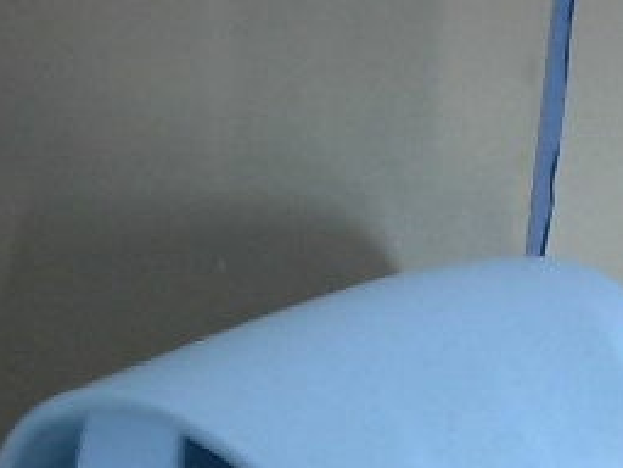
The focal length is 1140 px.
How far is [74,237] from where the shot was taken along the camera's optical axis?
0.564 ft

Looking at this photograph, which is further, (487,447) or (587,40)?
(587,40)

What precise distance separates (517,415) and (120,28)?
0.264 ft

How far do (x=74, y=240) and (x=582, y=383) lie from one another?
7.9 centimetres

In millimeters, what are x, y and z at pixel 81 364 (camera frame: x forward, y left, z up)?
(177, 35, -20)

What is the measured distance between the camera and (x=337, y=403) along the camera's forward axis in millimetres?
141

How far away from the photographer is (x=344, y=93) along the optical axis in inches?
8.21

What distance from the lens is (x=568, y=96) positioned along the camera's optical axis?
263 millimetres

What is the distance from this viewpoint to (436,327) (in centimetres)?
16.2

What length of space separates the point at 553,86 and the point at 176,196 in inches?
4.31

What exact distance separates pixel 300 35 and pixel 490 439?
8.2 centimetres

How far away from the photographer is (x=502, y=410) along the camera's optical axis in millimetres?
155

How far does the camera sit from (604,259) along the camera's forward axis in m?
0.289

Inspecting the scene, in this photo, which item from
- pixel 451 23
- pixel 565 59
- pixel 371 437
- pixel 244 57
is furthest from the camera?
pixel 565 59

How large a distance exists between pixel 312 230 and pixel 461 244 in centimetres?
4.7

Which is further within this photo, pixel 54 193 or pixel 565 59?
pixel 565 59

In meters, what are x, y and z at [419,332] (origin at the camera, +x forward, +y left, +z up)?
(0.159, -0.015, -0.014)

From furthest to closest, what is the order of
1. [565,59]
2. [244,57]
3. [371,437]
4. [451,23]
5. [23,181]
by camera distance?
1. [565,59]
2. [451,23]
3. [244,57]
4. [23,181]
5. [371,437]

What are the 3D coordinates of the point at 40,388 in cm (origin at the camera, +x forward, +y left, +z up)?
(17.2, 4.0, -2.3)

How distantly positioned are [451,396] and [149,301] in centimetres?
5.7

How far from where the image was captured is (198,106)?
0.604 feet

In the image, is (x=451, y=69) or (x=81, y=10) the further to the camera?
(x=451, y=69)

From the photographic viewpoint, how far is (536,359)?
167mm
